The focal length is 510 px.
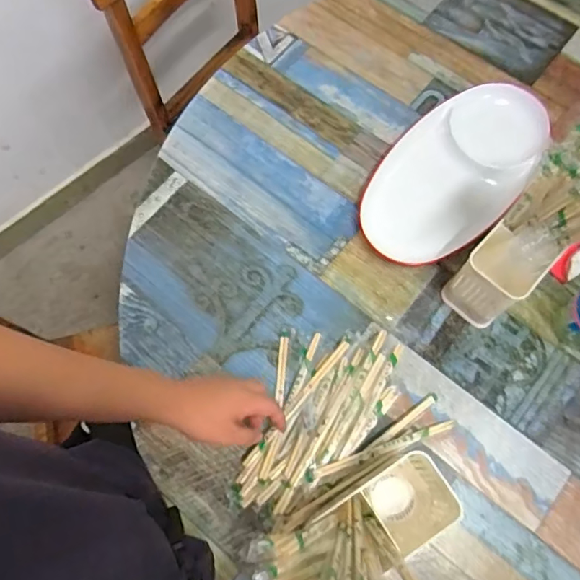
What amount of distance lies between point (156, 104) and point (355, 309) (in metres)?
0.744

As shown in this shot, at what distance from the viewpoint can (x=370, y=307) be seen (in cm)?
68.5

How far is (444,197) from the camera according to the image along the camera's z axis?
71.6 centimetres

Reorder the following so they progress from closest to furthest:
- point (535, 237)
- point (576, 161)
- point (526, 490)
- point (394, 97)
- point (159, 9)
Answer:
1. point (576, 161)
2. point (535, 237)
3. point (526, 490)
4. point (394, 97)
5. point (159, 9)

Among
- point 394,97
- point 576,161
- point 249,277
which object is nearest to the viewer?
point 576,161

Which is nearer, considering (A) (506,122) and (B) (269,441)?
(B) (269,441)

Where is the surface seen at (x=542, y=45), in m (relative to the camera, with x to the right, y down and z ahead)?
(0.404, -0.391, 0.813)

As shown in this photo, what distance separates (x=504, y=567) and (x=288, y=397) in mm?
311

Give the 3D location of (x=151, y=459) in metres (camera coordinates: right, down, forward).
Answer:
(-0.172, 0.211, 0.631)

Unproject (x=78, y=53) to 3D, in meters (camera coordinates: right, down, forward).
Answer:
(-0.483, -0.538, 1.160)

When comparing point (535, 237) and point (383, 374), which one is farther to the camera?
point (383, 374)

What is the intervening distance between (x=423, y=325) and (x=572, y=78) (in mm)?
470

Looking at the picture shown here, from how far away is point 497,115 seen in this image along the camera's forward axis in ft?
2.438

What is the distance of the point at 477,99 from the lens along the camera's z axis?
748mm

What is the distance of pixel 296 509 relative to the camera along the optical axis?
1.875ft

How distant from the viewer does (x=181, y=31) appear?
4.635 ft

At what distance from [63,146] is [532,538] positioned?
1.356 m

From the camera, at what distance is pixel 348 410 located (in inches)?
23.61

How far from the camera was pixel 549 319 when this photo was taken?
67.2 cm

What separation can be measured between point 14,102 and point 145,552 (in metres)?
1.142

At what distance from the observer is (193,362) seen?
2.184 ft

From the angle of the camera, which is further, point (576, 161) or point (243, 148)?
point (243, 148)

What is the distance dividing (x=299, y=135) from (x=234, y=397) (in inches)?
16.84
